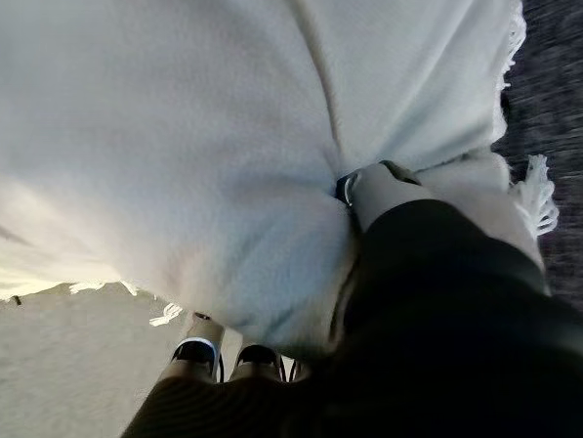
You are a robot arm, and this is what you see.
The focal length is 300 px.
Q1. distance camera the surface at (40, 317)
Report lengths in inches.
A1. The camera is 10.3 inches from the surface at (40, 317).

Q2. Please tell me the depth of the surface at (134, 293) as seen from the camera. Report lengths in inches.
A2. Close to 12.0 inches.

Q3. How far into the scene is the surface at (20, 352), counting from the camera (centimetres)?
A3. It's roughly 25.2 centimetres from the lens.

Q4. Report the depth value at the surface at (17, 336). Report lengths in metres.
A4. Estimated at 0.251 metres.

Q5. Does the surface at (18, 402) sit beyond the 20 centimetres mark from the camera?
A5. yes

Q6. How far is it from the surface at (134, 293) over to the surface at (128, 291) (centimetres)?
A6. 0.6 centimetres

